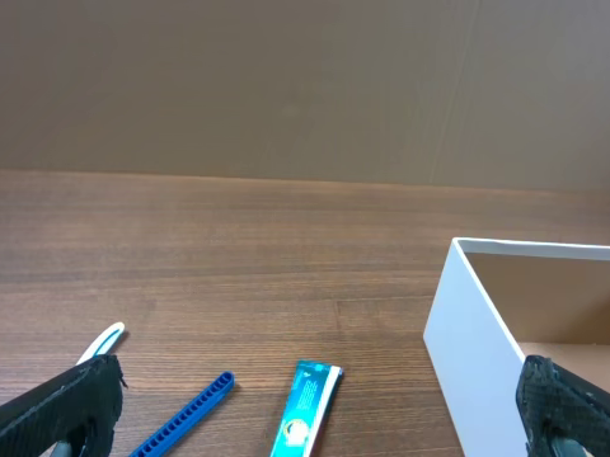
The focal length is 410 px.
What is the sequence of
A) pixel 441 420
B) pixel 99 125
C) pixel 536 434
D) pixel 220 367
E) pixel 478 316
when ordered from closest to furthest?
pixel 536 434
pixel 478 316
pixel 441 420
pixel 220 367
pixel 99 125

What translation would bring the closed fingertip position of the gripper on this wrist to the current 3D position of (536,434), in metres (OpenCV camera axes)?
(0.046, 0.010, -0.010)

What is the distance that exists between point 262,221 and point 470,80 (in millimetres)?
345

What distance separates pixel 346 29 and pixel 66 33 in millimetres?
337

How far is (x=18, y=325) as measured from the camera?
335 mm

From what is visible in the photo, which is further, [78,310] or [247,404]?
[78,310]

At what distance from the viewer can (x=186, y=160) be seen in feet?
1.949

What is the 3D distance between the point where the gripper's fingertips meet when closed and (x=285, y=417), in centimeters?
19.1

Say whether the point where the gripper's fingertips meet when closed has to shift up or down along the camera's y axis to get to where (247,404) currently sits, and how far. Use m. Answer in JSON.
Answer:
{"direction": "down", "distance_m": 0.087}

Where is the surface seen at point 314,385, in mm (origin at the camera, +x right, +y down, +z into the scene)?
(7, 110, 289)

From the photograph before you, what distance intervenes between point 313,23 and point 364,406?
440mm

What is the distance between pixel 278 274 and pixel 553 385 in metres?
0.345

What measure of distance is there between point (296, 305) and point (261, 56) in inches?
12.92

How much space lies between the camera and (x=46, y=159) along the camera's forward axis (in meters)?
0.581

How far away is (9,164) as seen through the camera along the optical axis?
583mm

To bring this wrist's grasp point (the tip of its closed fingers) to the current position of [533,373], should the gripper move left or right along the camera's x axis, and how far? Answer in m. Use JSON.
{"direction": "right", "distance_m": 0.046}

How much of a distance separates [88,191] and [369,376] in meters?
0.435

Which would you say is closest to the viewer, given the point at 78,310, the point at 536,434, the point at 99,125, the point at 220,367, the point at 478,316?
the point at 536,434

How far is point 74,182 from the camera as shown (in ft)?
1.852

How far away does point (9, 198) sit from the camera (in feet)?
1.686

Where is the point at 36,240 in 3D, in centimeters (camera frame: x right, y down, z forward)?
(-28.0, 1.3, 43.9)

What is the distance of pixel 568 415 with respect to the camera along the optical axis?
7.4 cm

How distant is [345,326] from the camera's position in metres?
0.357

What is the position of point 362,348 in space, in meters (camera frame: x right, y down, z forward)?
(0.048, 0.098, 0.336)

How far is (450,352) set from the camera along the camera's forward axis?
292mm

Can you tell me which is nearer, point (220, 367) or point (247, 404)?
point (247, 404)

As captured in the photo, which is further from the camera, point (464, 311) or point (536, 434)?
point (464, 311)
